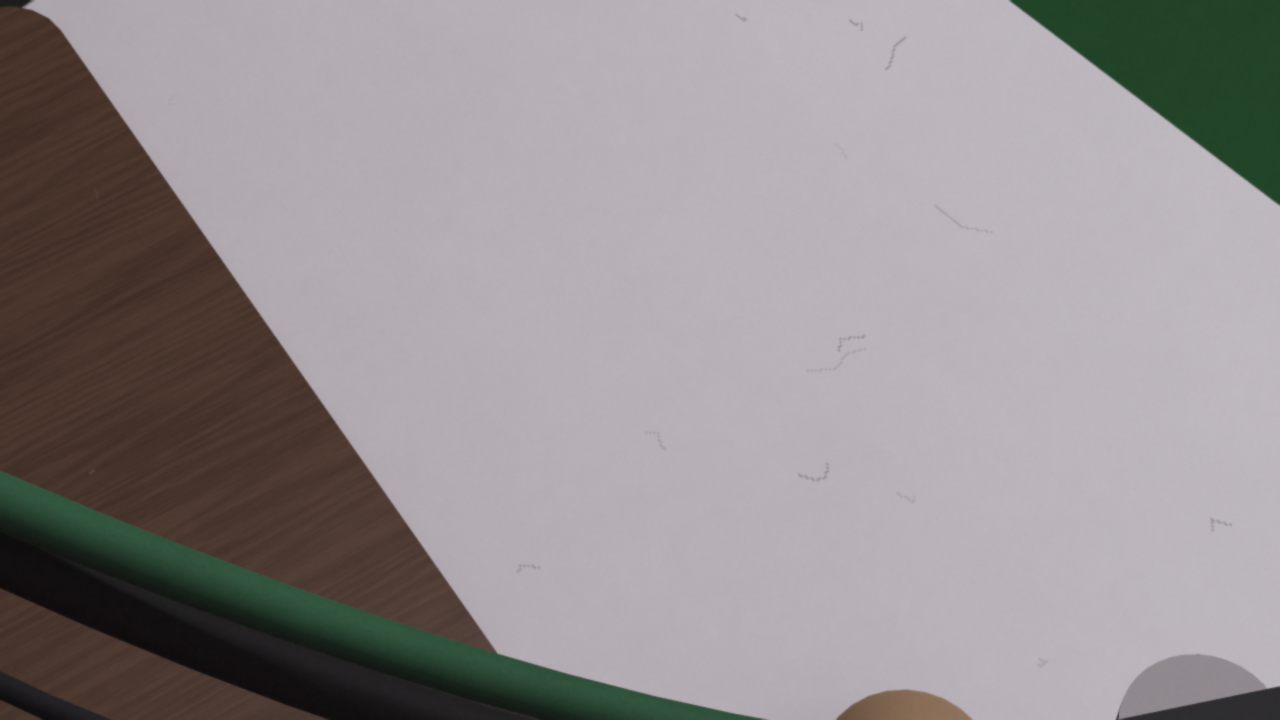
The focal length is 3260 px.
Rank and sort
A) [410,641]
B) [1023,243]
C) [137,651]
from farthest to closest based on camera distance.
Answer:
1. [1023,243]
2. [137,651]
3. [410,641]

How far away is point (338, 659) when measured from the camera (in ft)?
1.690

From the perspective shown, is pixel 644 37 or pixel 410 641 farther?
pixel 644 37

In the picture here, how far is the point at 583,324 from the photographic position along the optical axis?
78.3cm

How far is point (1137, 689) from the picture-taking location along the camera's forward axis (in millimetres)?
519

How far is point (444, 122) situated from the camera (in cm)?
81.4

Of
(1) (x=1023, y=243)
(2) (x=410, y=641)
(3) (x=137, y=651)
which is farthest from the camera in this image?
(1) (x=1023, y=243)

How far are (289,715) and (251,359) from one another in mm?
94

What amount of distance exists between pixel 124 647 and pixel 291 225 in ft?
0.394

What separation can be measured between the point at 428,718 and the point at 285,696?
0.080 feet

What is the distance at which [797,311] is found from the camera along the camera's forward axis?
0.787 m

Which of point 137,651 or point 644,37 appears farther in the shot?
point 644,37

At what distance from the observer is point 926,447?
76.7 centimetres

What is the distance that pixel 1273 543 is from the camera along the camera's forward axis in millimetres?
755

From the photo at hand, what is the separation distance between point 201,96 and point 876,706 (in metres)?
0.246

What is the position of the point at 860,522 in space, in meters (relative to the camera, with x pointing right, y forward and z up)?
(0.051, 0.756, -0.038)

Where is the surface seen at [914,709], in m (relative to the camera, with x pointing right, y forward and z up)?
(0.058, 0.689, -0.074)

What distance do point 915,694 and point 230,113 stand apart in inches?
9.45

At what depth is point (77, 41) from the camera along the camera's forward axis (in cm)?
82.5

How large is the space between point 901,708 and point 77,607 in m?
0.248

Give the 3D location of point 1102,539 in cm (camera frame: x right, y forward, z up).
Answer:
(10.7, 75.5, -4.2)

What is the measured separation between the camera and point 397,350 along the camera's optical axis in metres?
0.778
